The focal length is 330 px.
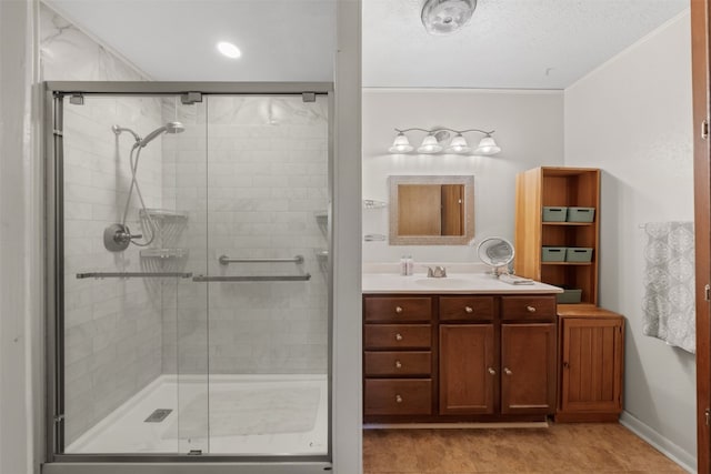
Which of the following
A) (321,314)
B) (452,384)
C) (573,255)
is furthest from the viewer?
(573,255)

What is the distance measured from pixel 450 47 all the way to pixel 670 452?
2662mm

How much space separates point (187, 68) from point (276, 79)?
0.58 meters

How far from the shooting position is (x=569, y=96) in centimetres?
261

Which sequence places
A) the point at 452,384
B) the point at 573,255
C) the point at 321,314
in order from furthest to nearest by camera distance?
the point at 573,255, the point at 452,384, the point at 321,314

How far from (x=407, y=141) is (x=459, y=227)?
0.80 metres

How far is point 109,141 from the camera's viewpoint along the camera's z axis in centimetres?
171

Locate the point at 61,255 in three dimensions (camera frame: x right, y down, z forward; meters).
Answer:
(-1.45, 0.09, 1.62)

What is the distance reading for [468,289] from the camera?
6.70 feet

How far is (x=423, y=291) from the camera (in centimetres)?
201

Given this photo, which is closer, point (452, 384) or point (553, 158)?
point (452, 384)

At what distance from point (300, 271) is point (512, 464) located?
1.52 meters

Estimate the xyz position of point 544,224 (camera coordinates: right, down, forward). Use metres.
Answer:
(1.41, -0.09, 2.45)

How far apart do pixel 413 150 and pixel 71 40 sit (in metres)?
2.17

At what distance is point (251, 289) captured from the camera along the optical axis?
1746 millimetres

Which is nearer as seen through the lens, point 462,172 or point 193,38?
point 193,38

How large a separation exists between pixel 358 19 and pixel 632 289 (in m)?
2.29

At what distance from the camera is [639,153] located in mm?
2041

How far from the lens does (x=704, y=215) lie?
3.84 ft

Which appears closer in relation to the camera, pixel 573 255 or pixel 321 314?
pixel 321 314

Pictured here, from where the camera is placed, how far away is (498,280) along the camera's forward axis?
2.37 meters

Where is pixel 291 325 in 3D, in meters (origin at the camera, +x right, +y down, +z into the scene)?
(-0.34, 0.47, 1.74)

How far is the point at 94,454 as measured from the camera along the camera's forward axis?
5.18ft
